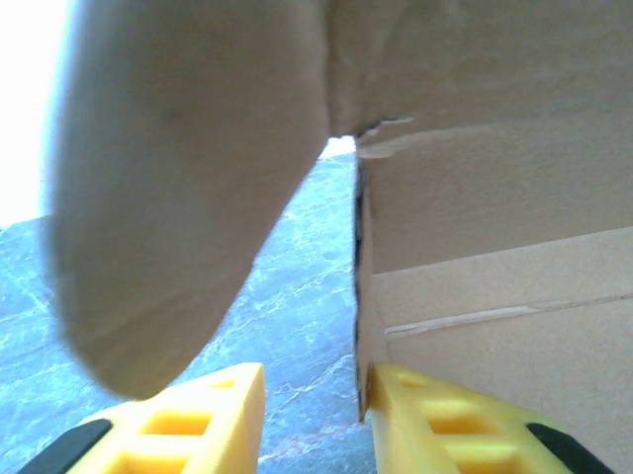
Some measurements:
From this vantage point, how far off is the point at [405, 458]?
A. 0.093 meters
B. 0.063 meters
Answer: B
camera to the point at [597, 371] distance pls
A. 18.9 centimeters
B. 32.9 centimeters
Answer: A
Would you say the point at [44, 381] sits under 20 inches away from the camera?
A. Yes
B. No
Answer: A
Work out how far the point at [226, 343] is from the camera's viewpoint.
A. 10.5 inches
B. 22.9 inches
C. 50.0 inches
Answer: A
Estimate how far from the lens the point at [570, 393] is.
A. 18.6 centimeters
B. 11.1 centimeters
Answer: A
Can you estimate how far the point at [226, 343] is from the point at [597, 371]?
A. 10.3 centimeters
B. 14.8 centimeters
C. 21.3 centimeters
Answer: C
